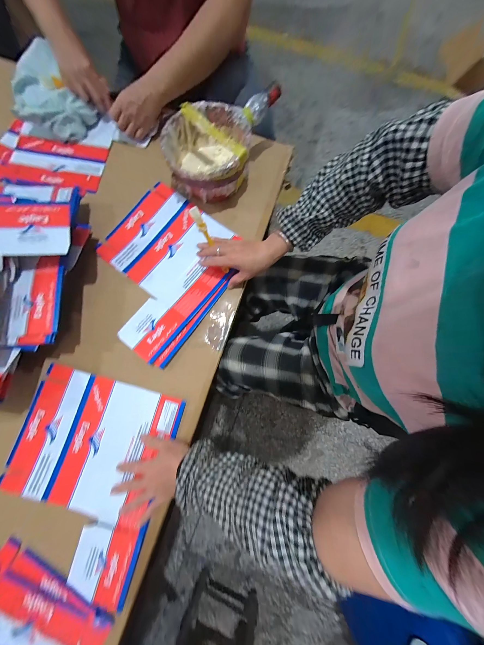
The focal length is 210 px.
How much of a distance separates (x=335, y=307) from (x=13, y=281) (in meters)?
0.623

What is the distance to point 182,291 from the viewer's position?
18.45 inches

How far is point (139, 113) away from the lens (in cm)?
50.7

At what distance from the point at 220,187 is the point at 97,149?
0.382 m

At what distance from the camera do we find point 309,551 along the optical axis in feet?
0.672

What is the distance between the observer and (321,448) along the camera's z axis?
1.085 m

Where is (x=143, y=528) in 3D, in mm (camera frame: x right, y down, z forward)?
(-173, 363, 364)

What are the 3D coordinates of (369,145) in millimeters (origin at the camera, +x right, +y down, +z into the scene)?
(172, -238, 278)

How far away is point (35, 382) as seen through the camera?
42.5 cm

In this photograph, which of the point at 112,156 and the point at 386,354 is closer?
the point at 386,354

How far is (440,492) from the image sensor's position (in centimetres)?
12.9

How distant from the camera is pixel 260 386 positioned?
45.3cm

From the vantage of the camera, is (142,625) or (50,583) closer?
(50,583)

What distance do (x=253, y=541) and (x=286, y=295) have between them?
1.374 ft

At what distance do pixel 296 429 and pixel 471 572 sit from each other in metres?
1.072

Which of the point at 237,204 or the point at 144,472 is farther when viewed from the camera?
the point at 237,204

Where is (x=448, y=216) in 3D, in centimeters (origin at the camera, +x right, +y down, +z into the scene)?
(18.0, -9.2, 18.0)

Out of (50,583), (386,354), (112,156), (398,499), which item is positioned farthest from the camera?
(112,156)

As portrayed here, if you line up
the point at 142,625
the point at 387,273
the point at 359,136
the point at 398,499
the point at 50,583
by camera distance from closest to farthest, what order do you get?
the point at 398,499, the point at 387,273, the point at 50,583, the point at 142,625, the point at 359,136

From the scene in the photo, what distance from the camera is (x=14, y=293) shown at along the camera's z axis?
0.383 m

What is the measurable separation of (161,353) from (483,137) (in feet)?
1.667

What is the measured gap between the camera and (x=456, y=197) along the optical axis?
0.590 ft

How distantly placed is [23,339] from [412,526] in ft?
1.842
